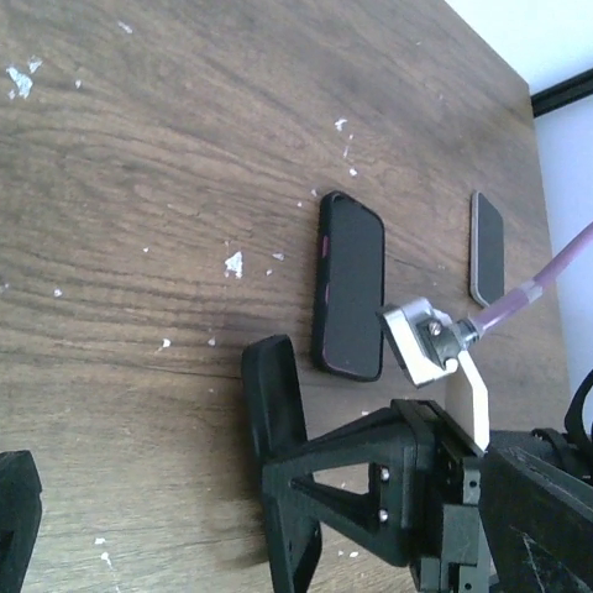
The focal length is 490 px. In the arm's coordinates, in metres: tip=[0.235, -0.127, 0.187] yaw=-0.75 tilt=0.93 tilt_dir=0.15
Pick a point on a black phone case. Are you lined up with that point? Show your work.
Black phone case: at (326, 206)
Spot straight below the gripper: (19, 446)
Error right in the picture ≈ 0.214 m
Error up in the picture ≈ 0.180 m
Picture right, in the arm's axes = (cos(yaw), sin(yaw)) = (cos(-0.75), sin(-0.75)) = (0.732, -0.682)
Picture up, in the arm's axes = (-sin(yaw), cos(yaw)) = (0.682, 0.732)
Move = error right × picture right + error up × picture up = 0.214 × (0.732, -0.682) + 0.180 × (0.682, 0.732) = (0.279, -0.014) m
New position = tip + move = (0.235, -0.127) + (0.279, -0.014) = (0.514, -0.141) m
Length of the move = √(0.279² + (-0.014)²) = 0.279 m
Lined up (within 0.02 m)? 0.279 ≥ 0.02, so no
